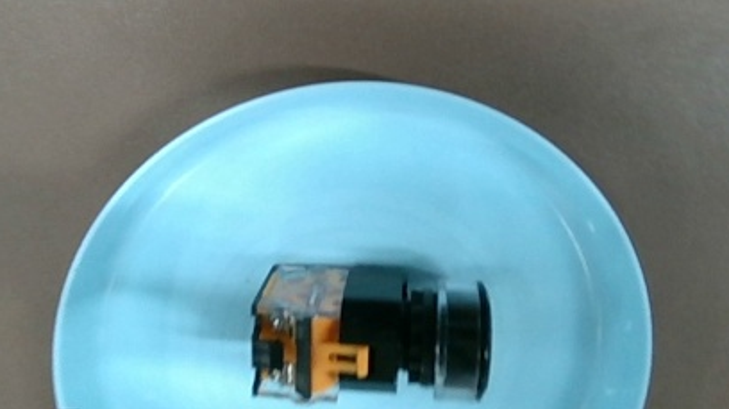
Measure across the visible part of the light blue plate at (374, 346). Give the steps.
True span ~ 18.5 cm
Endpoints: (54, 346), (649, 346)
Span in the image = 649 - 54 = 595 px
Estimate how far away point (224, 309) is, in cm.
22.7
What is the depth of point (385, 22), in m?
0.209
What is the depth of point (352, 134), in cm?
21.1
